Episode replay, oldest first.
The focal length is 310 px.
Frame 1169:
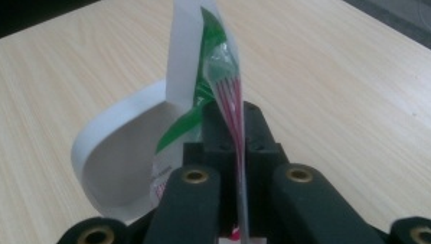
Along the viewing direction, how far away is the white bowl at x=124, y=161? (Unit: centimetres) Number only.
13.3

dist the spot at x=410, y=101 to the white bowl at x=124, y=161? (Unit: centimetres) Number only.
34.2

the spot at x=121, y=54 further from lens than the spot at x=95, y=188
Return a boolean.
True

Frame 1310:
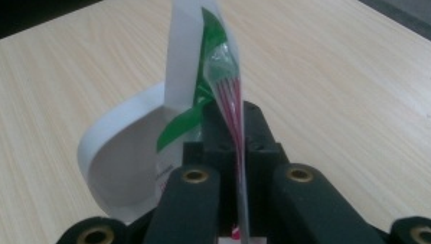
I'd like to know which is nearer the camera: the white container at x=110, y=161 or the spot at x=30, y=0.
white container at x=110, y=161

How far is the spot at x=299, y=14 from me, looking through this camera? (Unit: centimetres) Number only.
43.2

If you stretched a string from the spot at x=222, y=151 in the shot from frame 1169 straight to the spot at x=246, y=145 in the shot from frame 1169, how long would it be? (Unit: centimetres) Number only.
0.7

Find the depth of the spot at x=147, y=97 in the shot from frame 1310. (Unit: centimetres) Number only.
11.1

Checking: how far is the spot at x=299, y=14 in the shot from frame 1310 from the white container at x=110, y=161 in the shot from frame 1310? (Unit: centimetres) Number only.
38.4

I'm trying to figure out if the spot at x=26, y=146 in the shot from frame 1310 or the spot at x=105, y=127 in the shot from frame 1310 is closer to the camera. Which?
spot at x=105, y=127 in the shot from frame 1310

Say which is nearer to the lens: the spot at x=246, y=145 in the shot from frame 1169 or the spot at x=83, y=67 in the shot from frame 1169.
spot at x=246, y=145 in the shot from frame 1169

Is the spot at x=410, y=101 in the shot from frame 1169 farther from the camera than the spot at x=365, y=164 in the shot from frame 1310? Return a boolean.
True

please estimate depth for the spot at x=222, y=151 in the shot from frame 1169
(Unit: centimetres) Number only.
8.0

